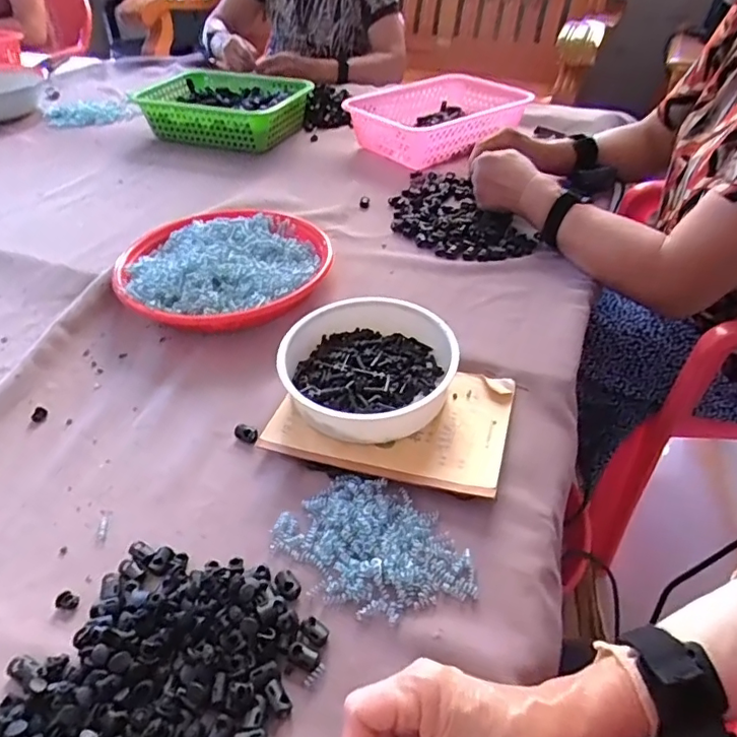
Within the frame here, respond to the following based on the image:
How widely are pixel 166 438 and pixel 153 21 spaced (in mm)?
2165

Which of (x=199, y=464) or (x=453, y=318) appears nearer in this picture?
(x=199, y=464)

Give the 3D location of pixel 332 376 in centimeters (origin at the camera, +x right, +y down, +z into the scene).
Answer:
(-3.4, 0.7, 53.0)

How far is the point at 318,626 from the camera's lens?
38.0cm

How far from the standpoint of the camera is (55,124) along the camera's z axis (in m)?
1.148

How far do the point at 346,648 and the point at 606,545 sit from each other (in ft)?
2.114

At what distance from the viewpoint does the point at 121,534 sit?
44.6 cm

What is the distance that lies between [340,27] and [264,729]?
1422 mm

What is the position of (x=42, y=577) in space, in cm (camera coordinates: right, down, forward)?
(-24.4, 15.6, 42.0)

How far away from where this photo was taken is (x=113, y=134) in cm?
104.9

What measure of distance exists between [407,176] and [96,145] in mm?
561

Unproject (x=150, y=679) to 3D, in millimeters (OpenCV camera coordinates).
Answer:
(-135, 192, 348)

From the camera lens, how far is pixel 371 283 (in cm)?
67.8

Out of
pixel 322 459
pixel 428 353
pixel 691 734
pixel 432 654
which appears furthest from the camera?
pixel 428 353

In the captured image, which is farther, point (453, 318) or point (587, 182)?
point (587, 182)

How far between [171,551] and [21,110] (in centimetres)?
117.8

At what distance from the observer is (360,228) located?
78.1 centimetres

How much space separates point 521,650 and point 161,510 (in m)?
0.294

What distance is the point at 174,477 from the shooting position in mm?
491

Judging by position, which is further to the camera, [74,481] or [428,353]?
[428,353]

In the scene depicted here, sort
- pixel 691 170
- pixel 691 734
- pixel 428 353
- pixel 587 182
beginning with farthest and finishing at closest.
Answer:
pixel 587 182 > pixel 691 170 > pixel 428 353 > pixel 691 734

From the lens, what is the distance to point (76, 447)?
0.519m

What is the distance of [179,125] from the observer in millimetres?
1003
